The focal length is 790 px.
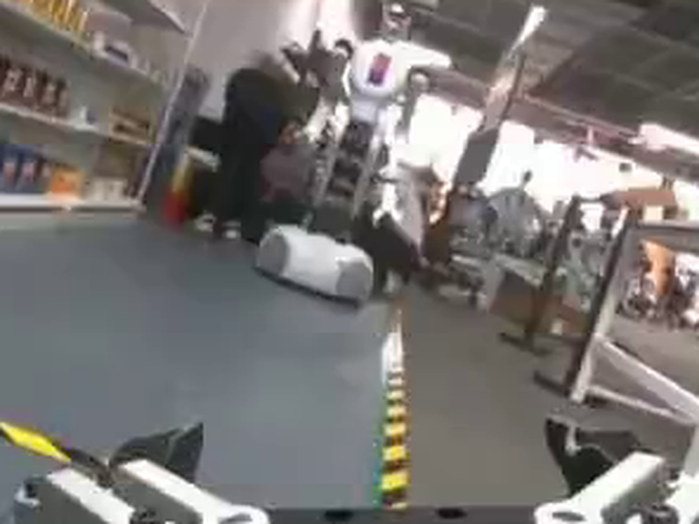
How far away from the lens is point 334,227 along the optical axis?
4.665 meters

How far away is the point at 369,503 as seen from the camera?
4.966 ft

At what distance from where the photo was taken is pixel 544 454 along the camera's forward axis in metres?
2.453

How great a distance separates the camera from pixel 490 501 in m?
1.811
